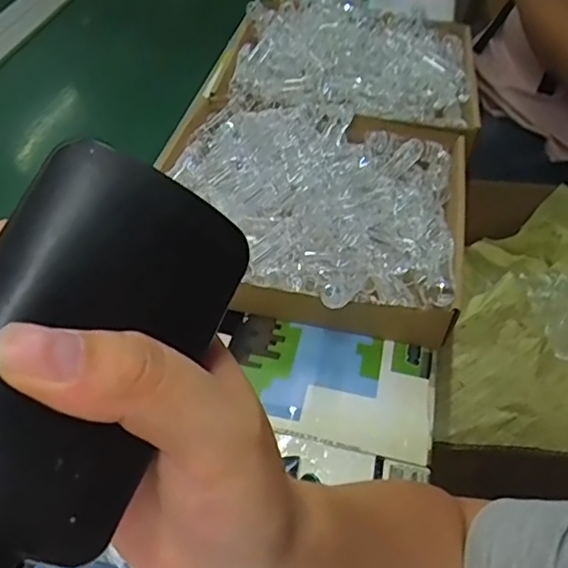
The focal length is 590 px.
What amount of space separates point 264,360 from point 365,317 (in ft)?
0.315

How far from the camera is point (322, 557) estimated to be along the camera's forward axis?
19.5 cm

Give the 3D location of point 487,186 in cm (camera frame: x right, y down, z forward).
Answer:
(29.0, -13.8, 83.9)

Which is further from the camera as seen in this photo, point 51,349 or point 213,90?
point 213,90

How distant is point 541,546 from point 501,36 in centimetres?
93.4

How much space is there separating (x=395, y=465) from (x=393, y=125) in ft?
1.269

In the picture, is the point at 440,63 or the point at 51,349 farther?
the point at 440,63

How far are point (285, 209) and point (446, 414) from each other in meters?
0.310

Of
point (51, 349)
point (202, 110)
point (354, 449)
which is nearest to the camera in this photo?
point (51, 349)

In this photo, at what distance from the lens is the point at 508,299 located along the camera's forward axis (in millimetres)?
649

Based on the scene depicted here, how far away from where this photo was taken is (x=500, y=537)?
0.296m

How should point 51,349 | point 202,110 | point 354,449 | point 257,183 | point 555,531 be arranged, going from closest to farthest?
point 51,349 < point 555,531 < point 354,449 < point 257,183 < point 202,110

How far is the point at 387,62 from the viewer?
738mm

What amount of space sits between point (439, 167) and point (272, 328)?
25.9 centimetres

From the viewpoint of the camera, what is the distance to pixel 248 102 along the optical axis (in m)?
0.666

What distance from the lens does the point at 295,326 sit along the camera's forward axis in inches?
21.31

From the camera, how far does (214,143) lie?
1.935 ft

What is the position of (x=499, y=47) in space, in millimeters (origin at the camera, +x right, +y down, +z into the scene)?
(371, -407, 1015)

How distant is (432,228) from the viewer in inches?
22.58

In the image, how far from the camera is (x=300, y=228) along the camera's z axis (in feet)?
1.720

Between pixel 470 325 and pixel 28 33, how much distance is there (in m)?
0.744

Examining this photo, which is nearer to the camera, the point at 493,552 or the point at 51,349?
the point at 51,349

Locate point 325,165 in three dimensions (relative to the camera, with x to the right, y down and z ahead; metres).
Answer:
(0.040, -0.114, 0.569)
